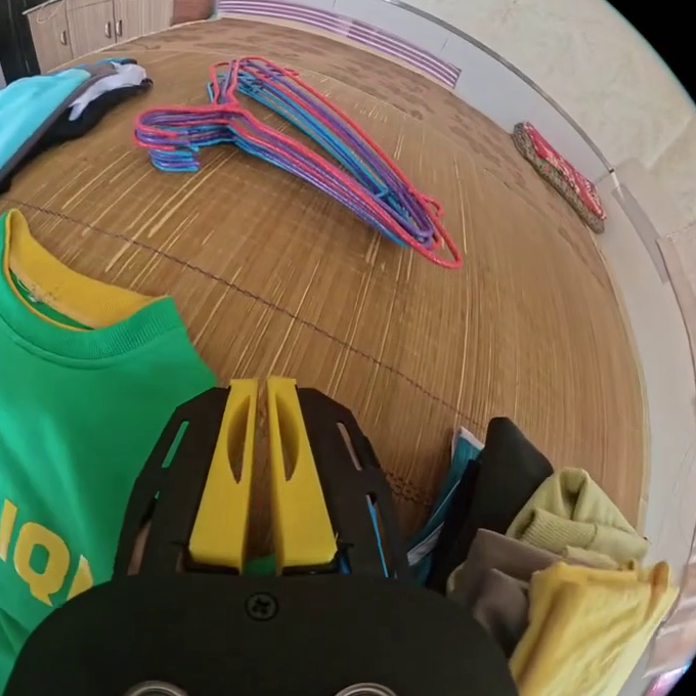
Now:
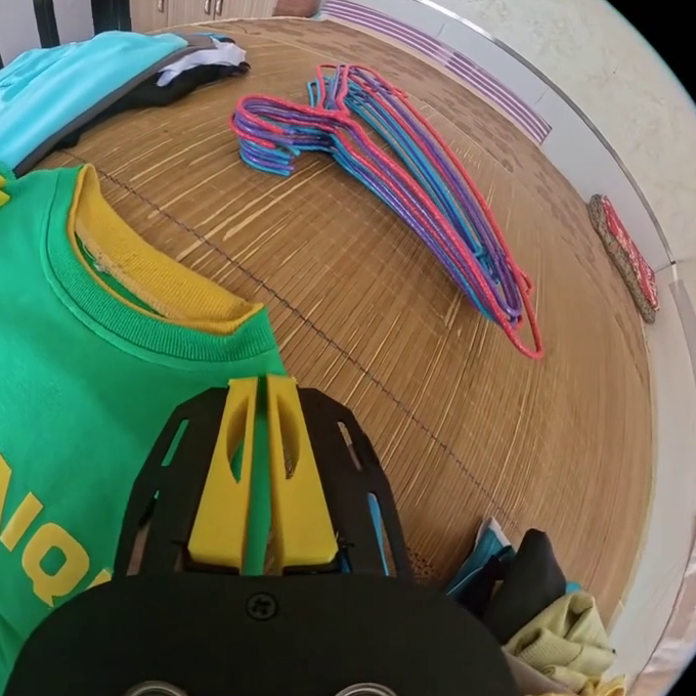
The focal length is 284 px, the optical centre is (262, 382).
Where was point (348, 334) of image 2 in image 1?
[272, 288]
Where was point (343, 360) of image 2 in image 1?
[271, 311]
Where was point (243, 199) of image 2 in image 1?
[160, 199]
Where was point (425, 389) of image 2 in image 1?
[357, 321]
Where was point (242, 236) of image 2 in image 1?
[164, 230]
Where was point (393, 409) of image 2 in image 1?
[329, 344]
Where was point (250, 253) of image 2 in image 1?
[172, 242]
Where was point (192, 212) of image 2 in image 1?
[118, 221]
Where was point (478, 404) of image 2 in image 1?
[417, 326]
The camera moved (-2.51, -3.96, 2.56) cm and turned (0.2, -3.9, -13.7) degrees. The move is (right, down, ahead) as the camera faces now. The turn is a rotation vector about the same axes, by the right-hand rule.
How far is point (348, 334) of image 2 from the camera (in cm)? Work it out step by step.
In image 1: (272, 288)
Lens distortion: small
Corrected for the turn = (272, 288) rotated by (-0.2, 3.9, 13.7) degrees = (313, 296)
Shift in y = 296 − 334 = -38 px
Pixels from centre = 296 − 382 = -86 px
Depth = (focal length × move down − pixels from centre × move ahead) / shift = (284 × (-3.96) − (-86) × 2.56) / (-38) = (-1124.64 − (-220.16)) / (-38) = -904.48 / (-38) = 23.8 cm
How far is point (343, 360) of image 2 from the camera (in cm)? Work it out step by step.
In image 1: (271, 311)
Lens distortion: small
Corrected for the turn = (271, 311) rotated by (-0.2, 3.9, 13.7) degrees = (307, 318)
Shift in y = 318 − 360 = -42 px
Pixels from centre = 318 − 382 = -64 px
Depth = (focal length × move down − pixels from centre × move ahead) / shift = (284 × (-3.96) − (-64) × 2.56) / (-42) = (-1124.64 − (-163.84)) / (-42) = -960.8 / (-42) = 22.9 cm
